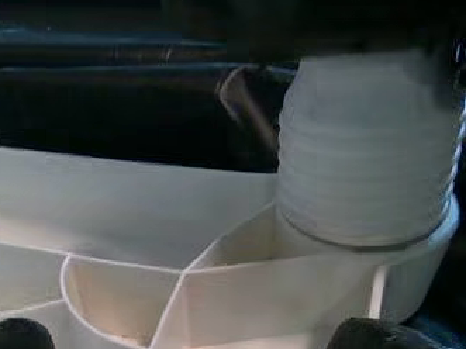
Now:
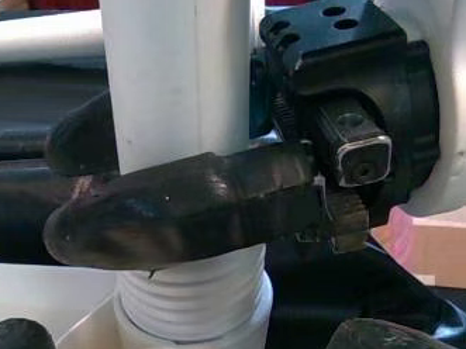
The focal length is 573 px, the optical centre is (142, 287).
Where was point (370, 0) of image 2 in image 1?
out of view
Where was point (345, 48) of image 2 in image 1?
out of view
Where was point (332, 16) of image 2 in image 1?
out of view
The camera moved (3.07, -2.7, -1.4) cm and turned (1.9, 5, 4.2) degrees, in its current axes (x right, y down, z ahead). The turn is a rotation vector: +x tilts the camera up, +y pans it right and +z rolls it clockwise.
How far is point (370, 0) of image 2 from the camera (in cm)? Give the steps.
In image 1: out of view, so can't triangulate
Estimated depth ~ 14.8 cm
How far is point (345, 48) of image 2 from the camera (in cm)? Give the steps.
In image 1: out of view, so can't triangulate
Estimated depth ~ 13.2 cm
